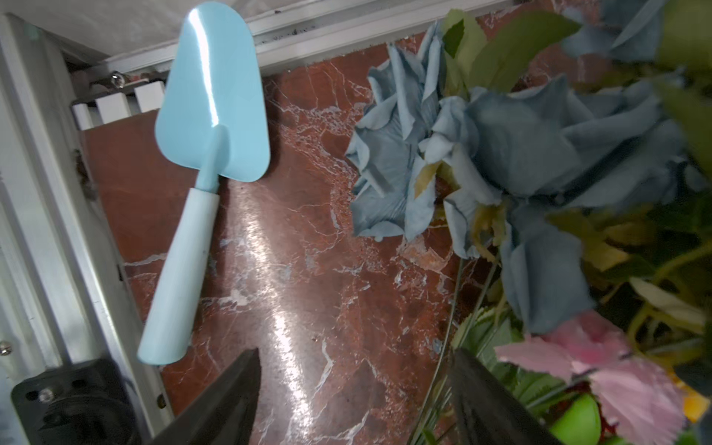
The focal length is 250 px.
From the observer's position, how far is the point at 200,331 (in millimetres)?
183

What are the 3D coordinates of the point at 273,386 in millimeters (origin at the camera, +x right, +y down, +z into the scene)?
(-61, 116, 187)

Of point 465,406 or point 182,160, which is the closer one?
point 465,406

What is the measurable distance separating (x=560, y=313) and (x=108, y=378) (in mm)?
275

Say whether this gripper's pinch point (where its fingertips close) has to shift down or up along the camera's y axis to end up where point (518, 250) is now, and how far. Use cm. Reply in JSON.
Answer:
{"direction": "up", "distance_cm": 4.1}

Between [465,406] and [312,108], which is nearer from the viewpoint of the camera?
[465,406]

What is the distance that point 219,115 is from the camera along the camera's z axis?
0.498 ft

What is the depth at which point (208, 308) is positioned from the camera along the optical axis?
18.1cm

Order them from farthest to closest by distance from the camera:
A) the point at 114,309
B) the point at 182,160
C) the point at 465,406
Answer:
the point at 114,309 → the point at 182,160 → the point at 465,406

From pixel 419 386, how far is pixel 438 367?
21 mm

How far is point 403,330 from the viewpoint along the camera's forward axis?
182 millimetres

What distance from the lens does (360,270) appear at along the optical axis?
177mm

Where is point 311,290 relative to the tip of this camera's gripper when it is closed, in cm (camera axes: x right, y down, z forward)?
(-3.1, -0.4, 8.4)

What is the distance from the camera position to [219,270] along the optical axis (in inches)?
6.98

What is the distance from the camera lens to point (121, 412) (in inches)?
7.02

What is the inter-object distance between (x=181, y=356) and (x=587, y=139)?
0.730ft

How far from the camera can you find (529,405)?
12.5 cm

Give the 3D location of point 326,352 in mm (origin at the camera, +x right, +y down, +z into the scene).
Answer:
(-21, 91, 184)

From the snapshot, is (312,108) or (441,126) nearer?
(441,126)

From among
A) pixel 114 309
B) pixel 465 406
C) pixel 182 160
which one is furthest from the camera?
pixel 114 309

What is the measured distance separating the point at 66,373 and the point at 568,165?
0.304 m

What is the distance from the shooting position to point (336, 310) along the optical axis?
180mm

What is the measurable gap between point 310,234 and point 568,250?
137 mm

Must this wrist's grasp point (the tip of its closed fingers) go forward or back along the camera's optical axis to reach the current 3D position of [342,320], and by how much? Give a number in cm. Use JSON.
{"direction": "forward", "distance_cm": 8.6}

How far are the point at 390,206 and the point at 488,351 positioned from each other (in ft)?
0.309

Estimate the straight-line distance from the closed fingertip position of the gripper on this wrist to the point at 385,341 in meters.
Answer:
0.096

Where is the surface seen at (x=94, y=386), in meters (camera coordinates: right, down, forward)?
(-0.183, 0.109, 0.174)
